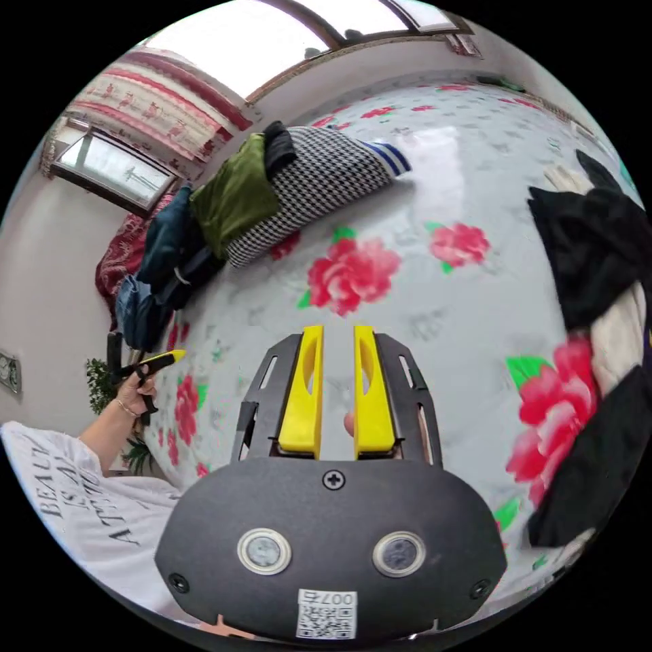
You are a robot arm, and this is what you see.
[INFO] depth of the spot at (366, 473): 45 millimetres
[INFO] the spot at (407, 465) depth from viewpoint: 46 millimetres
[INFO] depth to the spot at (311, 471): 46 millimetres
